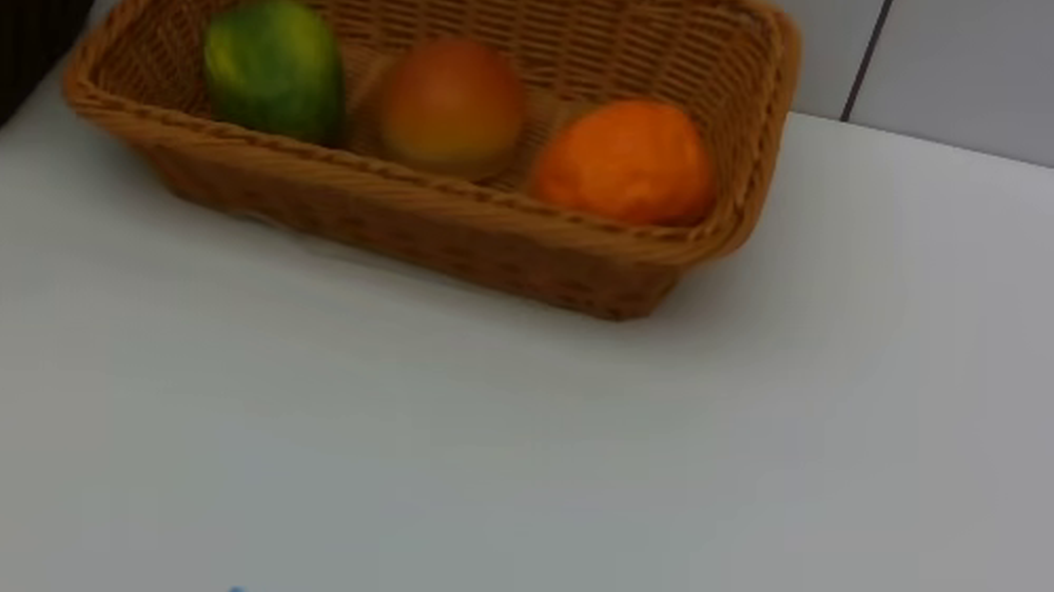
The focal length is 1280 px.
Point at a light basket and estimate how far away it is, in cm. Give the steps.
Location: (422, 228)
Edge pixels: (112, 9), (770, 182)
Size in the image = sqrt((770 - 112)^2 + (182 - 9)^2) = 680 px
True size ≈ 28.3 cm
Depth = focal length * true size / size in the image = 1280 * 28.3 / 680 = 53.3 cm
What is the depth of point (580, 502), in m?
0.472
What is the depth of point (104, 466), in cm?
46.9
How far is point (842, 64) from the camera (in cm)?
60.5
